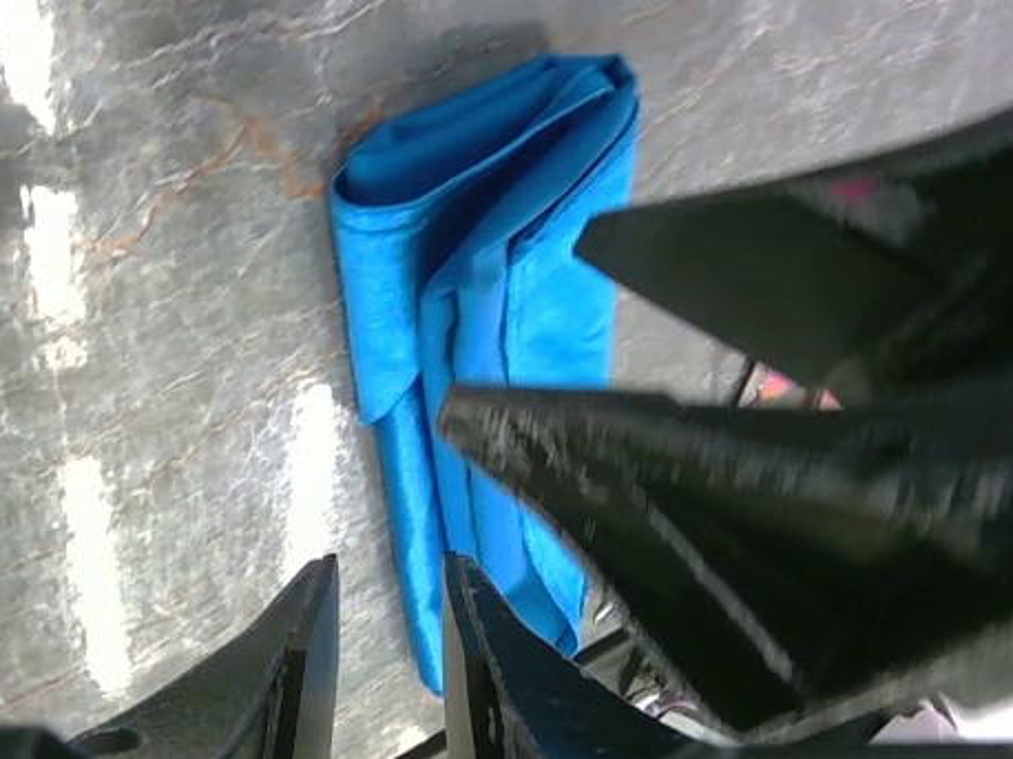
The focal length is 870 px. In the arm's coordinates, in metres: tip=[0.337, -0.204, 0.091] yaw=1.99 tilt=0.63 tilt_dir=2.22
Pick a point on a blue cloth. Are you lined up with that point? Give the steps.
Blue cloth: pixel (465, 200)
Going straight down, the gripper lands at: (177, 345)
Error right in the image ≈ 0.068 m
Error up in the image ≈ 0.023 m
Image right, in the arm's axes = (cos(yaw), sin(yaw)) = (cos(1.99), sin(1.99)) = (-0.407, 0.913)
Image up, in the arm's axes = (-sin(yaw), cos(yaw)) = (-0.913, -0.407)
Move = error right * image right + error up * image up = 0.068 * (-0.407, 0.913) + 0.023 * (-0.913, -0.407) = (-0.049, 0.053) m
New position = tip + move = (0.337, -0.204) + (-0.049, 0.053) = (0.288, -0.151) m
Distance to move = sqrt((-0.049)^2 + 0.053^2) = 0.072 m
Lined up (within 0.02 m)? 0.072 >= 0.02, so no
